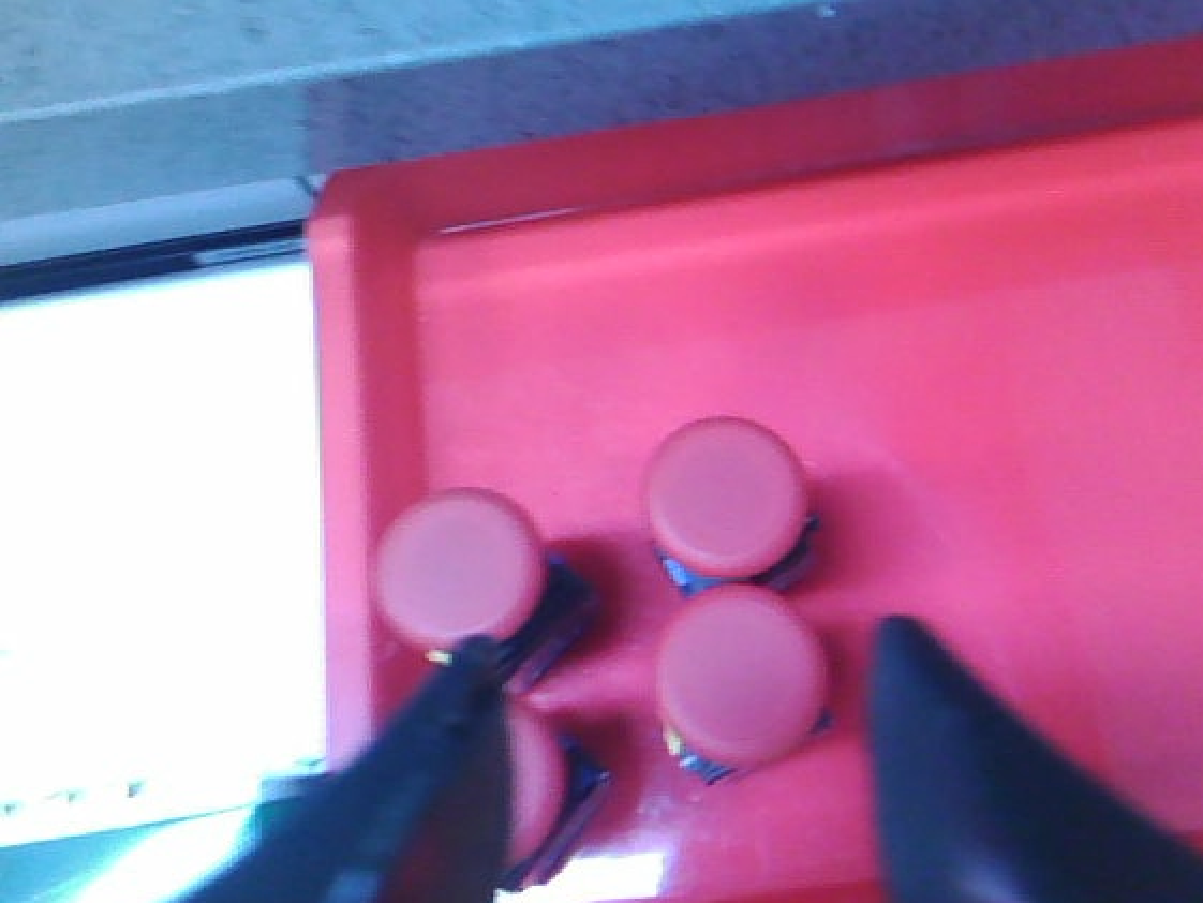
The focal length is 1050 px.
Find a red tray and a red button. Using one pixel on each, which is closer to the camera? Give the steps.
Red tray: pixel (1056, 348), depth: about 32.4 cm
Red button: pixel (740, 663), depth: about 22.4 cm
Compare the depths: 22.4 < 32.4
Closer to the camera: red button
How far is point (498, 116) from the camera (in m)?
0.284
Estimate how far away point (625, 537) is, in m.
0.311
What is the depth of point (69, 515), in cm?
32.7
